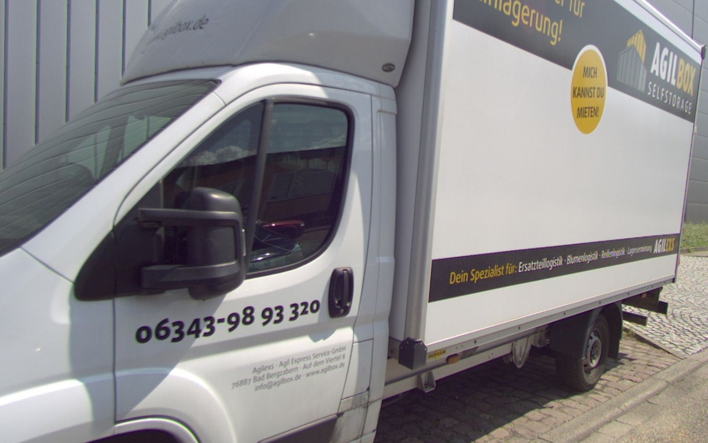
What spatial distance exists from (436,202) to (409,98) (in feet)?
1.79

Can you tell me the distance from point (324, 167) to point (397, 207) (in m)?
0.54

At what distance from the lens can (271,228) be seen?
6.18 ft

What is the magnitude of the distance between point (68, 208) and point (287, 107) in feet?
2.84

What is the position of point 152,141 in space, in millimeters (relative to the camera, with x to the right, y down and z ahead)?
(-694, -266, 1747)

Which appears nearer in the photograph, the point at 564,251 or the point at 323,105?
the point at 323,105

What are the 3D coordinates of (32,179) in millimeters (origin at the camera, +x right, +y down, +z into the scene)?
(-1875, -236, 2979)

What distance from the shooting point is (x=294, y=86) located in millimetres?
2063

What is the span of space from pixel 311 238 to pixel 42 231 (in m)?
1.01

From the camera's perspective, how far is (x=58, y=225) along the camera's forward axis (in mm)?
1542

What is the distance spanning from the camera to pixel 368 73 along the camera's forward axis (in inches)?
91.1

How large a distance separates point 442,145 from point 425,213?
33 cm

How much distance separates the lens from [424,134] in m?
2.46

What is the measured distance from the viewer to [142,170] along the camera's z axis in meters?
1.73

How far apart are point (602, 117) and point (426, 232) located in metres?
1.97

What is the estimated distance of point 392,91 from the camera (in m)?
2.43

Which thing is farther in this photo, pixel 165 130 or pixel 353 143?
pixel 353 143

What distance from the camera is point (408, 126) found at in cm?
256

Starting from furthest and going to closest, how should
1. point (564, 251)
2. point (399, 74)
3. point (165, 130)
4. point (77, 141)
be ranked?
point (564, 251) > point (77, 141) > point (399, 74) > point (165, 130)

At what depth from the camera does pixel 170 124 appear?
1.77 meters

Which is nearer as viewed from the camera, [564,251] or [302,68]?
[302,68]

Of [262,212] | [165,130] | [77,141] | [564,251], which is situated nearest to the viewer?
[165,130]

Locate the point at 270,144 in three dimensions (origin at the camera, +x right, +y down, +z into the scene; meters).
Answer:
(-0.33, -0.29, 1.97)
